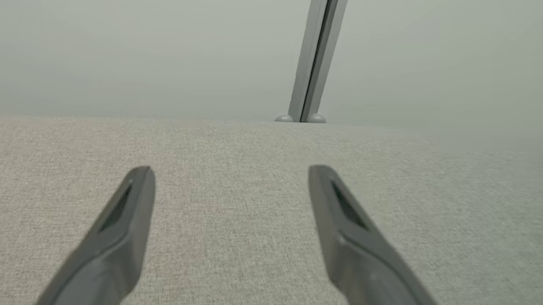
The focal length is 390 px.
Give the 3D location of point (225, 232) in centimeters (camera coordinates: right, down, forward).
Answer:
(-3.3, 5.6, 27.7)

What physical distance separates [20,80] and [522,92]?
0.981 metres

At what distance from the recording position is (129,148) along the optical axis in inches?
14.10

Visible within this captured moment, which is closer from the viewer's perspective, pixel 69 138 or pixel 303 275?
pixel 303 275

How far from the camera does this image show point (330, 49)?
0.708 metres

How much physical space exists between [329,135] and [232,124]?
0.109 meters

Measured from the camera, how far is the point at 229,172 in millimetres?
344

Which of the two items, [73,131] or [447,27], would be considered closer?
[73,131]

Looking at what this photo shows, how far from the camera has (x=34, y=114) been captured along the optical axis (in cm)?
63.5

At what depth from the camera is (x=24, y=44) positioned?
0.570 metres

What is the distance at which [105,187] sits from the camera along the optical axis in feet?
0.979

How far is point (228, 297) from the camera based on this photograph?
23.3 cm

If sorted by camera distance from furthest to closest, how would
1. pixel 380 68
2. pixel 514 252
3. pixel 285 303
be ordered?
pixel 380 68 > pixel 514 252 > pixel 285 303

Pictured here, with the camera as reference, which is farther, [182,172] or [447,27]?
[447,27]

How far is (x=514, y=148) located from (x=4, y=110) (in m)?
0.757

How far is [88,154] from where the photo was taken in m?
0.339

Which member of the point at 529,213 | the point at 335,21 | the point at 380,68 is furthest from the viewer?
the point at 380,68

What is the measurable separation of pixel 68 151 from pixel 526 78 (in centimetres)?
88.7

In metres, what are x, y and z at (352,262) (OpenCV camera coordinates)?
(0.015, 0.021, 0.078)

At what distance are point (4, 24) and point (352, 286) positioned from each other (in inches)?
26.27

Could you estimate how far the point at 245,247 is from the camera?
0.268m

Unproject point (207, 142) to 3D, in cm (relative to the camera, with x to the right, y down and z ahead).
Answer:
(-6.5, -1.0, 39.0)

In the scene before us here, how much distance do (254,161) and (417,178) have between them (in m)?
0.152
